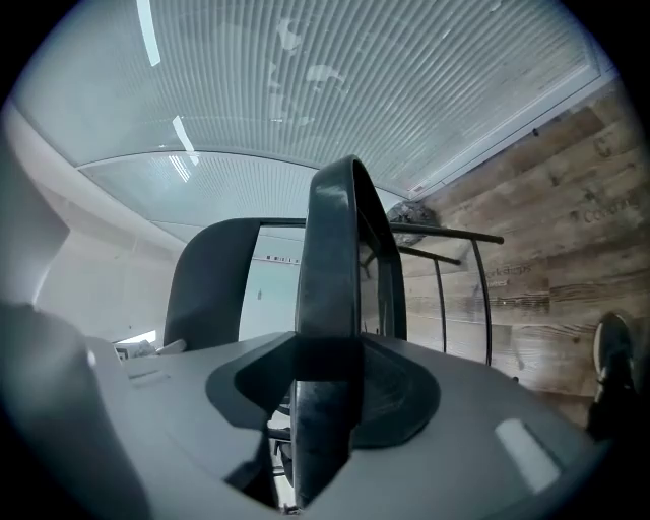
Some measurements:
From the lens, the surface at column 380, row 198 is about 83.4 centimeters away.
Comparing the surface at column 425, row 321 and the surface at column 200, row 201, the smaller distance from the camera belongs to the surface at column 425, row 321.
In this image, the depth of the surface at column 344, row 274 is roughly 10.1 centimeters.
Of the surface at column 255, row 180 and the surface at column 283, row 305, the lower depth value goes to the surface at column 255, row 180.
